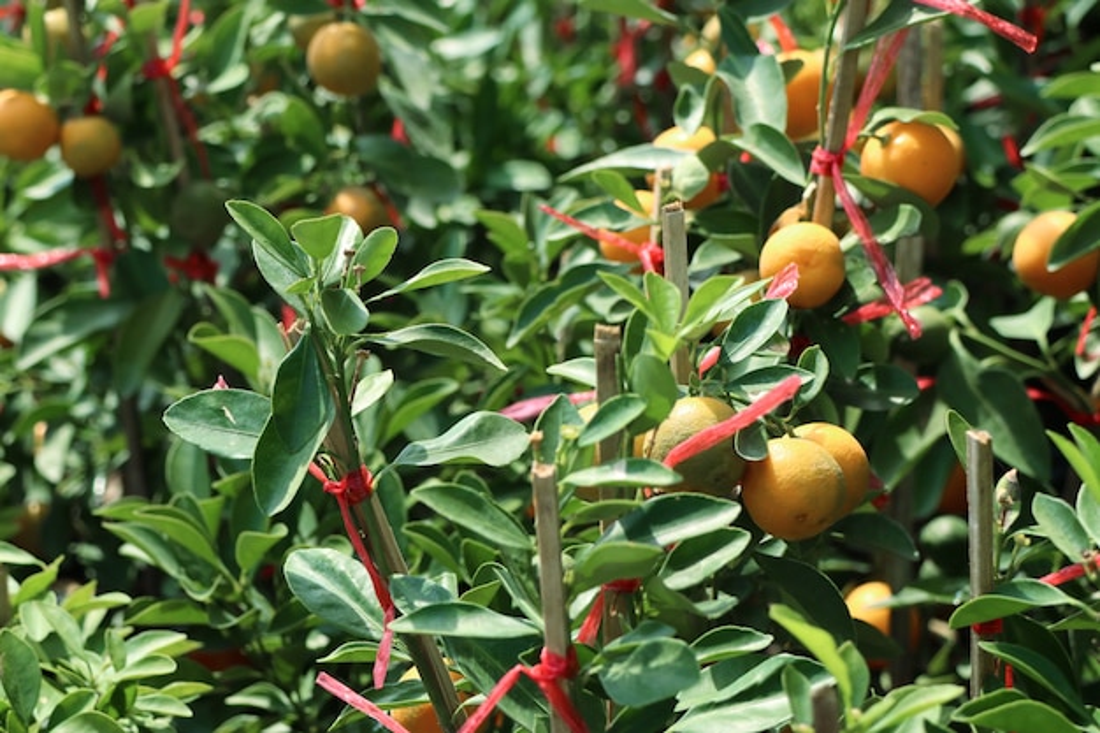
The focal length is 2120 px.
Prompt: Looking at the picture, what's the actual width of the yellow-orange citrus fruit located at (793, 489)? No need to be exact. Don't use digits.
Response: Two inches.

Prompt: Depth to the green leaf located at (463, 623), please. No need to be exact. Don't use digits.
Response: Thirty-six inches.

